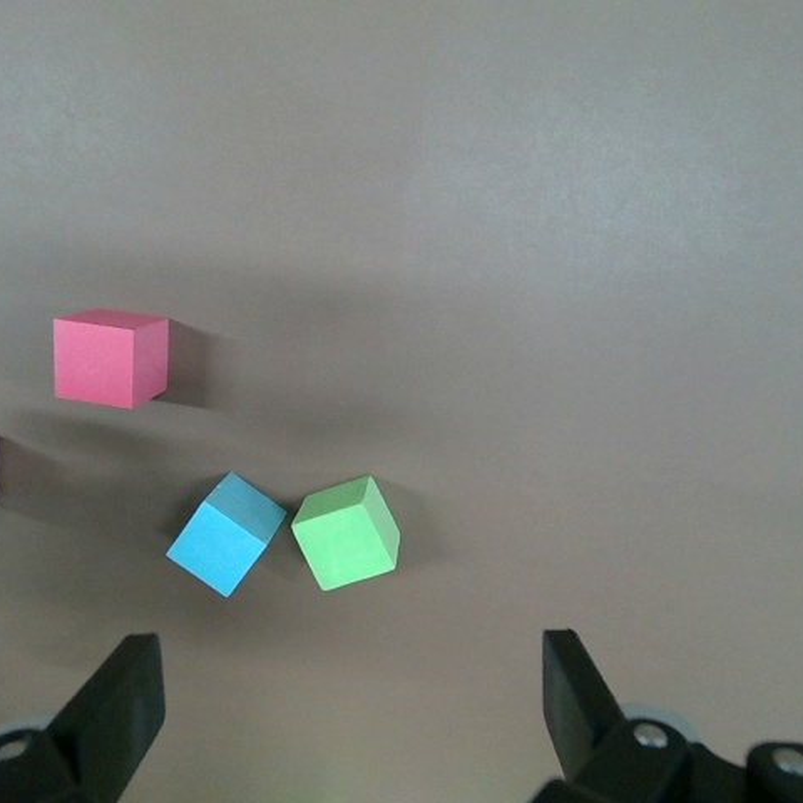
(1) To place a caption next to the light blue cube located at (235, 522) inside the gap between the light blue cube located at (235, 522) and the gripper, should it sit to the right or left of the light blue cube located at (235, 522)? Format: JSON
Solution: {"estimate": "right"}
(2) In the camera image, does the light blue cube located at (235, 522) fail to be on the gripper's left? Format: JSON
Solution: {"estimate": "no"}
